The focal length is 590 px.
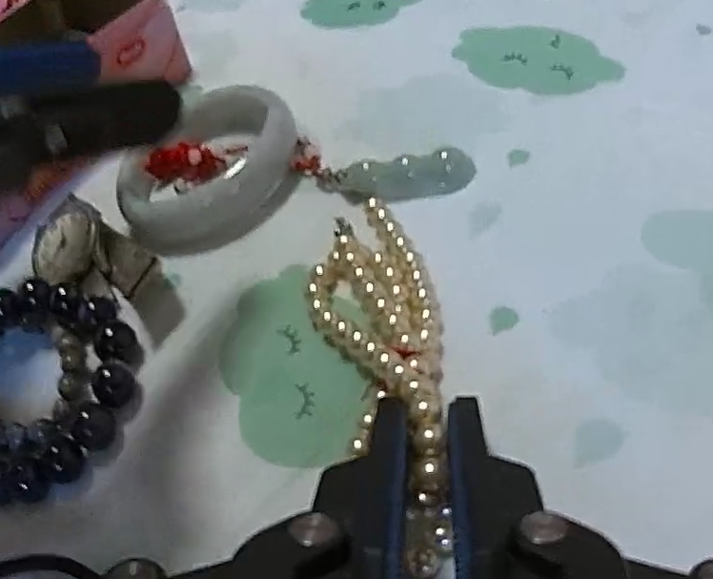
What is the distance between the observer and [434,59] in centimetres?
22.7

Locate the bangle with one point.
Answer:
(266, 133)

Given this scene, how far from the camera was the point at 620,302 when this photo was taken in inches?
5.45

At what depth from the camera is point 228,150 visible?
21.7 centimetres

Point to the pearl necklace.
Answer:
(385, 295)

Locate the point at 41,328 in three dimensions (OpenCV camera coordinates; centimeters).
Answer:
(-11.0, 1.4, 18.1)

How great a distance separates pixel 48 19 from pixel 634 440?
0.406 metres

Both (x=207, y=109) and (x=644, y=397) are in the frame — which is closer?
(x=644, y=397)

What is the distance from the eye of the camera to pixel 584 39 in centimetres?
21.2

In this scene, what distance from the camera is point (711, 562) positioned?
0.211ft

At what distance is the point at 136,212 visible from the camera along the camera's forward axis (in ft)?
0.635

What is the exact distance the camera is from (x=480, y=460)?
0.098 meters

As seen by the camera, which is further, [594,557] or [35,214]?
[35,214]

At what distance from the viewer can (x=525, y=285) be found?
0.150 m

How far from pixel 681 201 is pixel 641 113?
44mm

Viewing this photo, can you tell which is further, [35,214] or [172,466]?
[35,214]

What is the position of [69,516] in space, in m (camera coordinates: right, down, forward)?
(-0.081, 0.063, 0.139)

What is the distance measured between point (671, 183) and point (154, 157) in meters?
0.185

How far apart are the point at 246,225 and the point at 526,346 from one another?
102 millimetres
